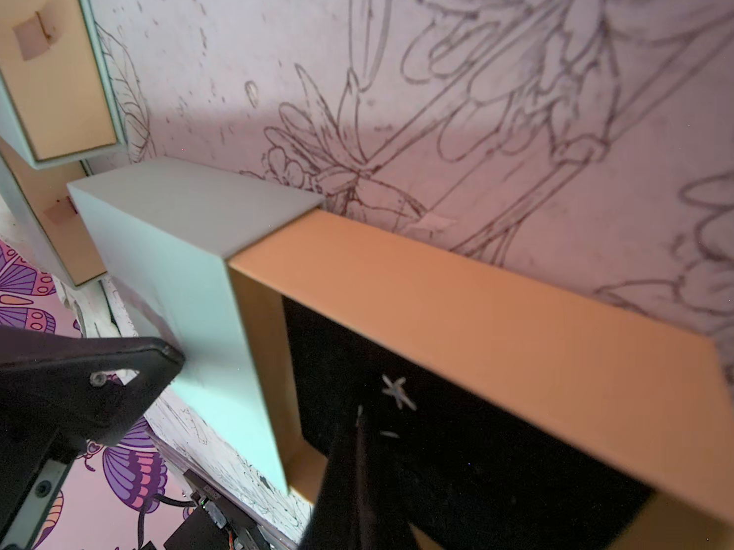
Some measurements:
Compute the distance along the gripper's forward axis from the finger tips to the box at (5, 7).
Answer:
6.9 centimeters
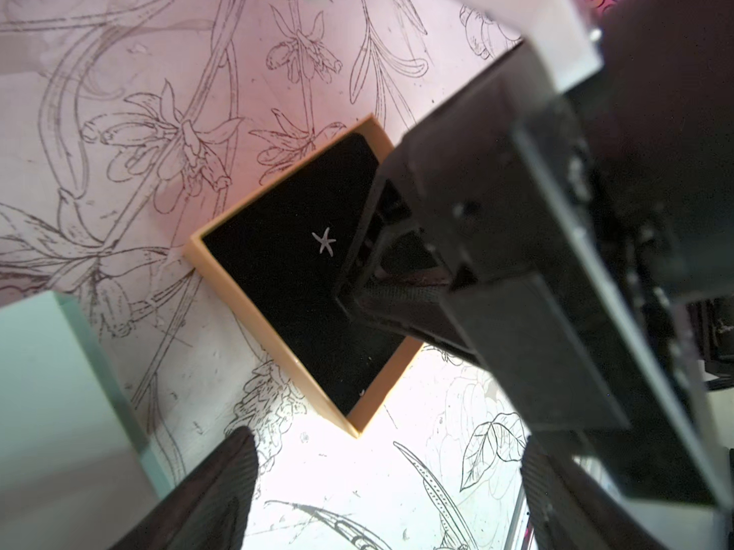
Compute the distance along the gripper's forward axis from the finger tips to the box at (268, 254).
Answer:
4.8 centimeters
